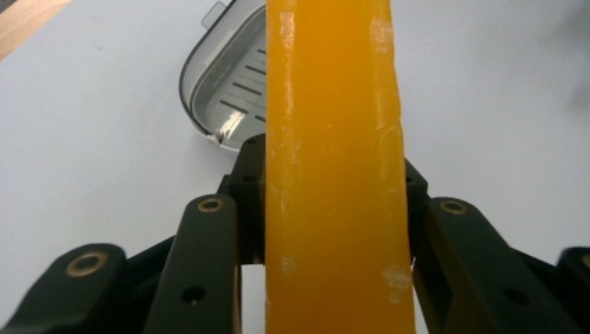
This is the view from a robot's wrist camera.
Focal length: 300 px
Q1. Depth difference? the spot at pixel x=503, y=36 vs. the spot at pixel x=359, y=118.
A1. approximately 0.192 meters

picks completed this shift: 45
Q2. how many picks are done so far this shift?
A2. 45 picks

Q3. So how far away from us is the point at pixel x=334, y=173 in this picture?
A3. approximately 0.073 meters

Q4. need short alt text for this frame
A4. Gripper with an orange bar near a clear container

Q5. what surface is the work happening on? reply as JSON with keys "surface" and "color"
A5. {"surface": "smooth flat surface", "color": "white"}

Q6. Guess how far the spot at pixel x=503, y=113 is from the lens.
A6. approximately 0.247 meters

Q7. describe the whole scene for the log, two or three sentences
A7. A long, glossy orange-yellow block is upright in the middle of the view, between the dark jaws of a gripper. Behind it, a clear grey container with a slotted base sits on a pale surface. A bit of wood-coloured material shows in the top left corner.

